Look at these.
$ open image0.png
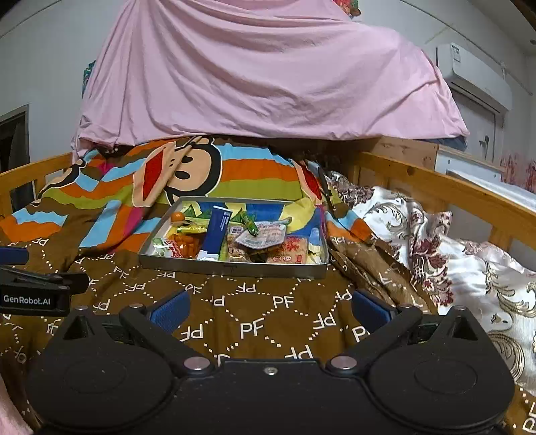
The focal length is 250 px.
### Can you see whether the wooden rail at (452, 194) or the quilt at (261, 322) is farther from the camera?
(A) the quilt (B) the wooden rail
(B)

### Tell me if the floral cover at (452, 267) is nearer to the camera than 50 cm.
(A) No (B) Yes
(B)

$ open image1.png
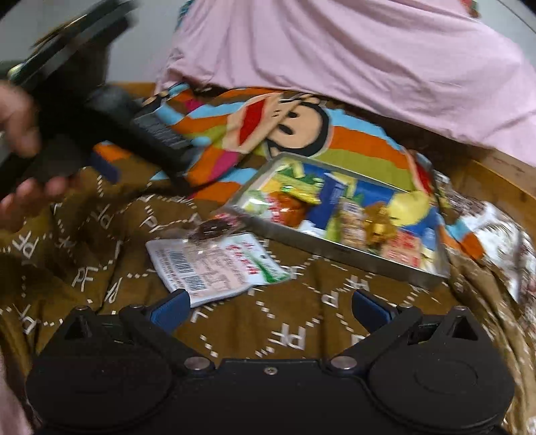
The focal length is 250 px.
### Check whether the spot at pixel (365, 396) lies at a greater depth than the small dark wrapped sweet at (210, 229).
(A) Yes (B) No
(B)

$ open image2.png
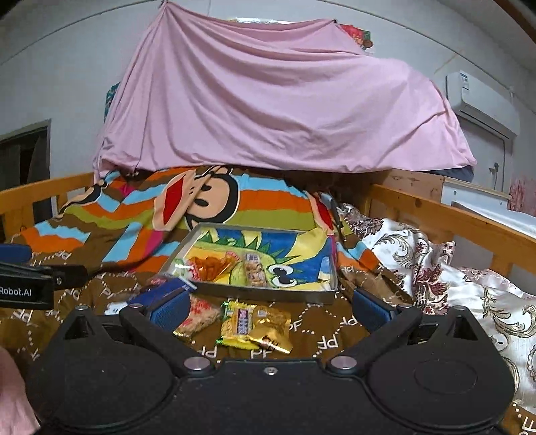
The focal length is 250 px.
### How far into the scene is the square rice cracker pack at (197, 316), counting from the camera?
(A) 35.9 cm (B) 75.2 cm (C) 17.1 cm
(A)

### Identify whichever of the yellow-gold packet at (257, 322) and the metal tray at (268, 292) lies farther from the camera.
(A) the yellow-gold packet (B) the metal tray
(B)

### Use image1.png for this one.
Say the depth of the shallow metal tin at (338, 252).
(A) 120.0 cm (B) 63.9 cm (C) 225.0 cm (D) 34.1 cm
(D)

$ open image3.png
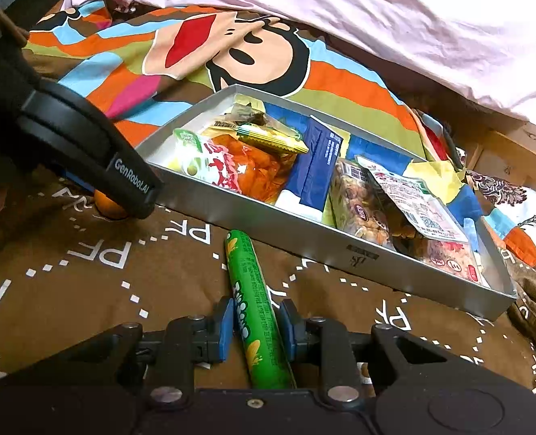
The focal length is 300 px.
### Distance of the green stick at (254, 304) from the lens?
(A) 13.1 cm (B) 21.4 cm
(A)

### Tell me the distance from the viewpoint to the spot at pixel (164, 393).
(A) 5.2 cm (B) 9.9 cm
(A)

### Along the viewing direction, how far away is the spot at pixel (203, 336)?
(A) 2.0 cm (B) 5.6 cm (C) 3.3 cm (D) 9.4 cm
(D)

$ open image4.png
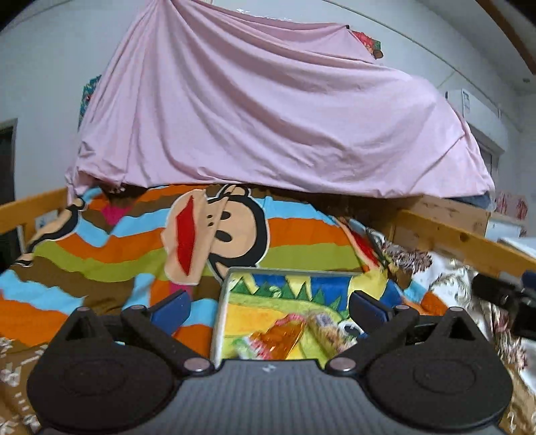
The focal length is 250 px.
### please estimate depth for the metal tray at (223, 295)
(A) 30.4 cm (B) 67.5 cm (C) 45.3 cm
(C)

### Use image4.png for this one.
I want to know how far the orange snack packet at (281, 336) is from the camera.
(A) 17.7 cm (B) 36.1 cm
(B)

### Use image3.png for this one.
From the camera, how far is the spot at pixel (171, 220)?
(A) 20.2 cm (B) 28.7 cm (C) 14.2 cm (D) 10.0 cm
(A)

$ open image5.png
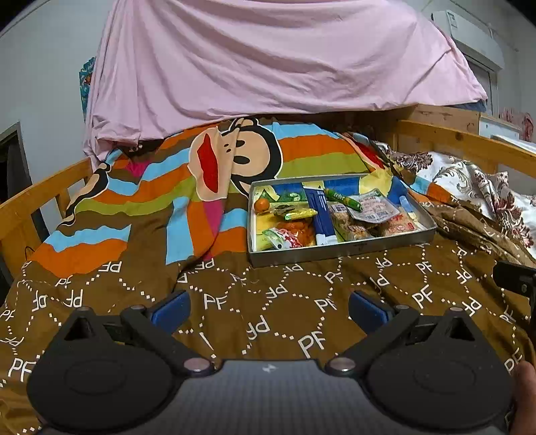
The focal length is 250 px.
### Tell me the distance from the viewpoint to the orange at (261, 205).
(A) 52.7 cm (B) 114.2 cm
(A)

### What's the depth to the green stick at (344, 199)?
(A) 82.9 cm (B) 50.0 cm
(B)

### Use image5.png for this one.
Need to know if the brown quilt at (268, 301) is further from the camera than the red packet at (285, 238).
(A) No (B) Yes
(A)

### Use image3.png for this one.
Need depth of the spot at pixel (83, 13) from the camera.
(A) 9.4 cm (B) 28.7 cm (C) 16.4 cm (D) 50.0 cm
(D)

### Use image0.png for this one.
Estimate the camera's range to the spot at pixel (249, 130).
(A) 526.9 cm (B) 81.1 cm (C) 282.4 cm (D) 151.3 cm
(B)

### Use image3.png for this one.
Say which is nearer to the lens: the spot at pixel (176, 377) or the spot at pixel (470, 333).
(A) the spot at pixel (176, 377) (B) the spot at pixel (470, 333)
(A)

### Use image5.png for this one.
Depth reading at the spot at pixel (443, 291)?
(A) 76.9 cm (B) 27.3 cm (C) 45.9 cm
(B)

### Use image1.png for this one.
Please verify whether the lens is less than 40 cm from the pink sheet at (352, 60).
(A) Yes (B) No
(B)

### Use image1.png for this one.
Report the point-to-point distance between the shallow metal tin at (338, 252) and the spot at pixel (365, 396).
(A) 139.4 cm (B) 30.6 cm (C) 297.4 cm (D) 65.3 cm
(B)

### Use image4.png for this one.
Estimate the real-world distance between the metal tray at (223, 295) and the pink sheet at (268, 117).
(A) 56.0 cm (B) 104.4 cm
(A)

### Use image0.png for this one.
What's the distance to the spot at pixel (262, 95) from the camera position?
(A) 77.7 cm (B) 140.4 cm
(A)

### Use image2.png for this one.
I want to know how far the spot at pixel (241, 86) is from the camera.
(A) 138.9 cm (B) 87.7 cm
(B)

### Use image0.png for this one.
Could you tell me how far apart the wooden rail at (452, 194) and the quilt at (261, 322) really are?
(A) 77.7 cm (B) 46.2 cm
(B)

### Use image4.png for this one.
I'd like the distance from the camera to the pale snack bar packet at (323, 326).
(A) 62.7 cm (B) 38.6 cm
(B)

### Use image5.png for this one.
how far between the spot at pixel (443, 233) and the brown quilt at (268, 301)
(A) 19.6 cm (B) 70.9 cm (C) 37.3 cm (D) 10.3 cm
(C)

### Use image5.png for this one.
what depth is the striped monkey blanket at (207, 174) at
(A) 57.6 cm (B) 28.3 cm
(A)

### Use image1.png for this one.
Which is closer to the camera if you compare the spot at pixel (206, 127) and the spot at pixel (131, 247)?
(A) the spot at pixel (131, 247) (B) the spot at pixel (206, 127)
(A)

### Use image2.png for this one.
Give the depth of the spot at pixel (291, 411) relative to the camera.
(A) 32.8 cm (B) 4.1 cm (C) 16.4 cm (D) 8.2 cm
(B)

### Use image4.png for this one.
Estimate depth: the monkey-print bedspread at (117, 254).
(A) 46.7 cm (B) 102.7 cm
(A)

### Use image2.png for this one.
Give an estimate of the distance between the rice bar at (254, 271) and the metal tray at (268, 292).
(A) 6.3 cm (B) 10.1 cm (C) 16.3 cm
(A)

